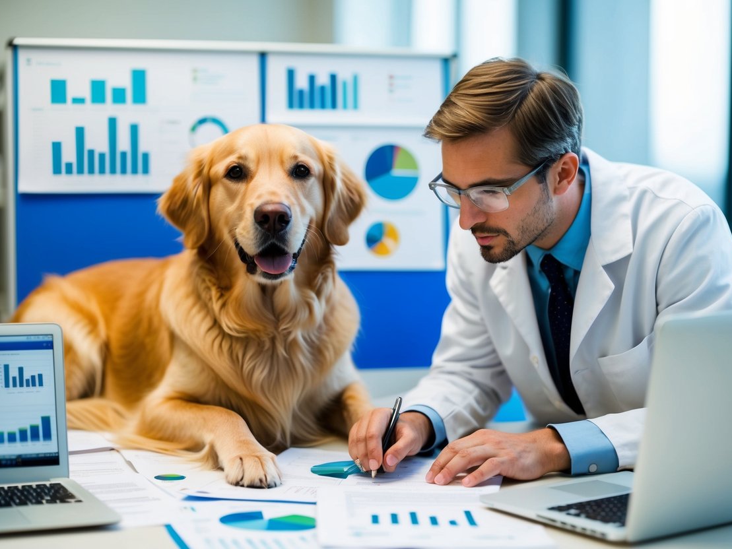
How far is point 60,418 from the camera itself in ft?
4.18

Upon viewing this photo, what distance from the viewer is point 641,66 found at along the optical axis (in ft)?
11.1

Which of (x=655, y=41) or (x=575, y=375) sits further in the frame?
(x=655, y=41)

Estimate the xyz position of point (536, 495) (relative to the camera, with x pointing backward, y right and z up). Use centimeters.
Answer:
(-119, 26, -34)

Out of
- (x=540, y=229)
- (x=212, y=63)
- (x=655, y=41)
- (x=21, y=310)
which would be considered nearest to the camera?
(x=540, y=229)

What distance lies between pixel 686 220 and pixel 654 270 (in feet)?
0.37

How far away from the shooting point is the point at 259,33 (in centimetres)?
576

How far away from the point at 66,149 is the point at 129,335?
86cm

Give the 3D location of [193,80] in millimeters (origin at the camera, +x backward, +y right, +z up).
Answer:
(-2766, -608, 684)

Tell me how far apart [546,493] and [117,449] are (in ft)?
3.05

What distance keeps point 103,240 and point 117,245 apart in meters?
0.05

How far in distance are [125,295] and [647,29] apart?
2450mm

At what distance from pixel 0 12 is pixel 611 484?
5.58 m

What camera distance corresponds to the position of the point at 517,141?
1512mm

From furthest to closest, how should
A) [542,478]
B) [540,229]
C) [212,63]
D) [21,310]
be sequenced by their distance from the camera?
[212,63]
[21,310]
[540,229]
[542,478]

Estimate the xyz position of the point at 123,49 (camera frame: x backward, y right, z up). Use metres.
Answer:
(-2.70, -0.83, 0.77)

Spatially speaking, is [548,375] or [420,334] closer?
[548,375]

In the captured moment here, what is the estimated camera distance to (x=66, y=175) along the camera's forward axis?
8.86 feet

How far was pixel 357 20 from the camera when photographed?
193 inches

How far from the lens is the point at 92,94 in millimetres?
2689

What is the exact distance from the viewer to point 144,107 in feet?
8.98

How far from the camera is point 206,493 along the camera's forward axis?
4.18ft
